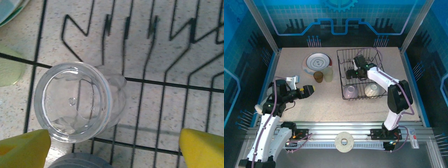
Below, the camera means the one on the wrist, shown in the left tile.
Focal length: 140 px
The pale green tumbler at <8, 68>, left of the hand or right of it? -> Left
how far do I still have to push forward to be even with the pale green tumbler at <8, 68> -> 10.6 centimeters
